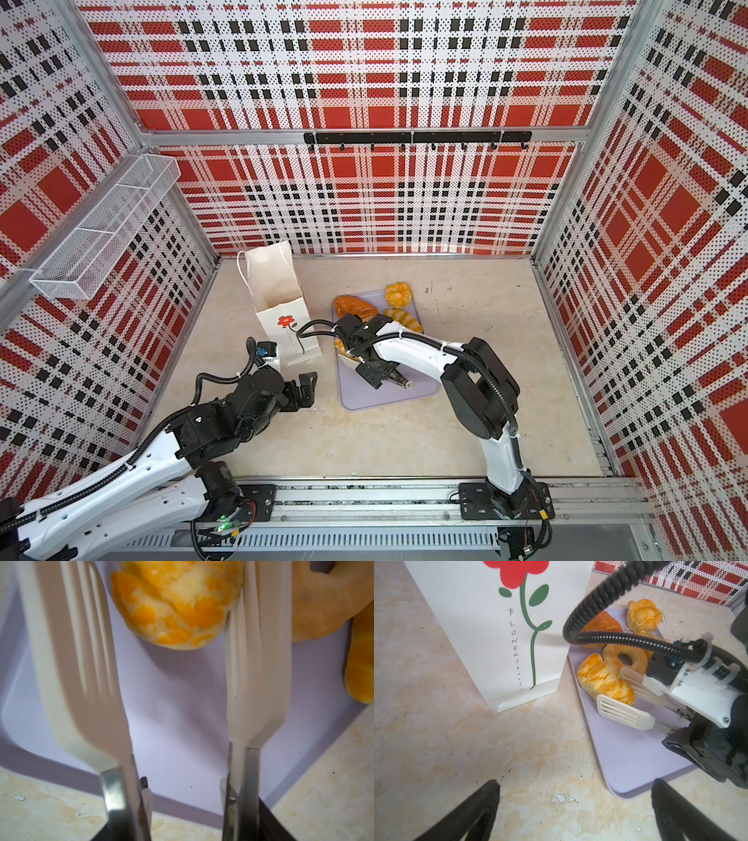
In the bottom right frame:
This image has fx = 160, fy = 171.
Prompt: Let me know whether the point at x=614, y=779 is farther from the camera than 45 centimeters.
Response: No.

Prompt: Let me know whether the lilac tray at pixel x=627, y=755 is farther from the camera than 20 centimeters.
Response: Yes.

Prompt: Let me know whether the table at pixel x=420, y=731 is farther from the camera than 41 centimeters.
Response: No.

Prompt: Let me know whether the point at x=642, y=732 is farther from the camera than 20 centimeters.
Response: Yes.

Prompt: Let me know whether the point at x=719, y=589 is farther from the camera than 30 centimeters.
Response: Yes.

Prompt: Let me know whether the point at x=561, y=571 is farther from the camera than 20 centimeters.
Response: No.

Prompt: distance from camera to the point at x=504, y=637 in centimetres? Number only.
Response: 13.7

